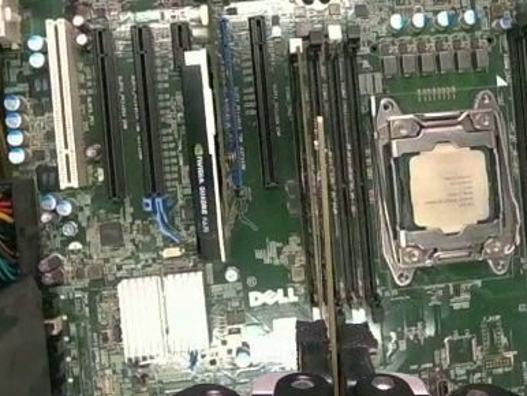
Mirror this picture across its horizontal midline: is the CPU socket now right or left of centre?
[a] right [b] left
a
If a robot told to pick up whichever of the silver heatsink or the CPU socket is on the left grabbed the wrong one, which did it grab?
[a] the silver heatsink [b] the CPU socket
b
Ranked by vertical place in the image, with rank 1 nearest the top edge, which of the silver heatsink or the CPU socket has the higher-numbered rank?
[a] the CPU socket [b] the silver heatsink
b
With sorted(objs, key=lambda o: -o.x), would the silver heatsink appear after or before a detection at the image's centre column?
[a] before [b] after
b
